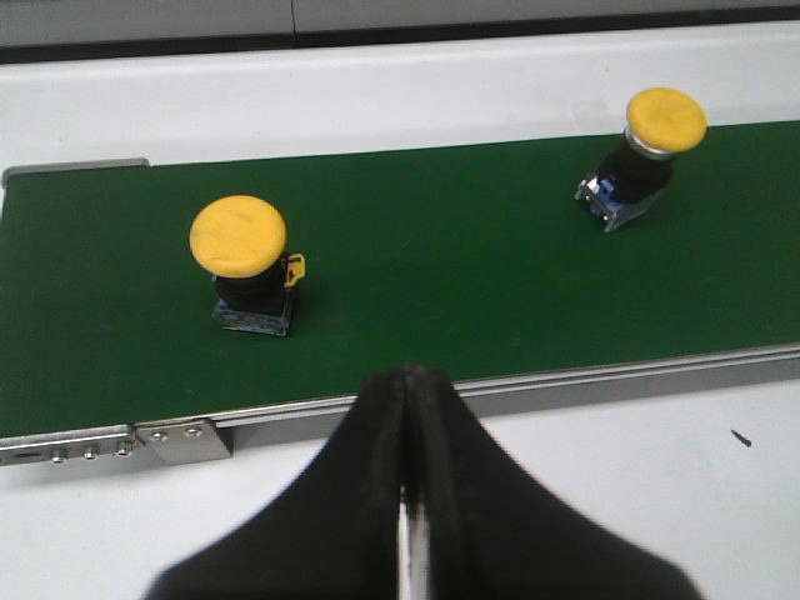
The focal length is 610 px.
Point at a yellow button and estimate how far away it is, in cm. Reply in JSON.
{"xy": [238, 236], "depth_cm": 24.6}
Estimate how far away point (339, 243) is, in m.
0.33
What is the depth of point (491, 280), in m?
0.33
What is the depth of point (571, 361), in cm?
30.7
